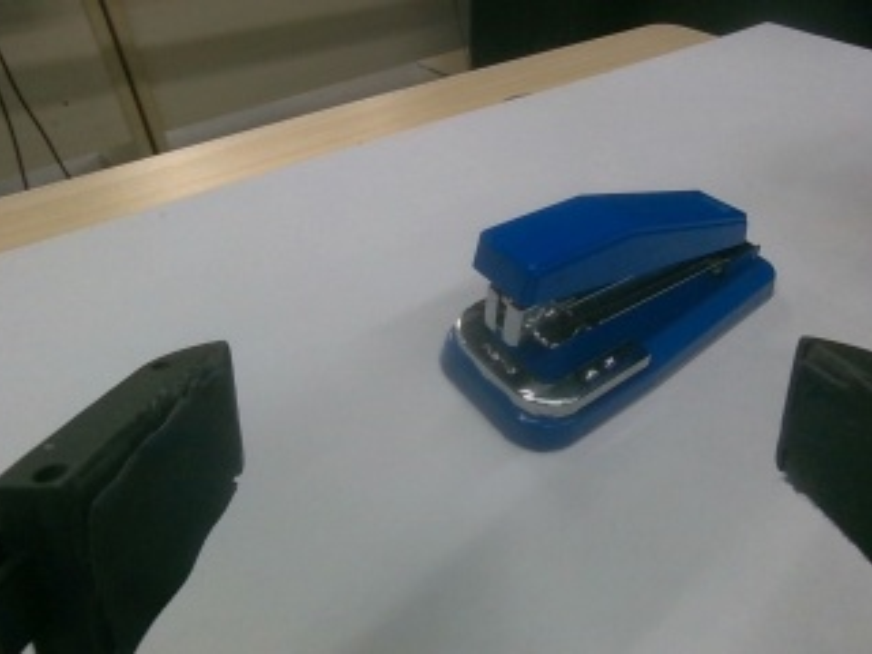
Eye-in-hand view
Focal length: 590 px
> Work out how long the blue stapler is. In centimetres, please. Format: JSON
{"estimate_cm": 11.5}
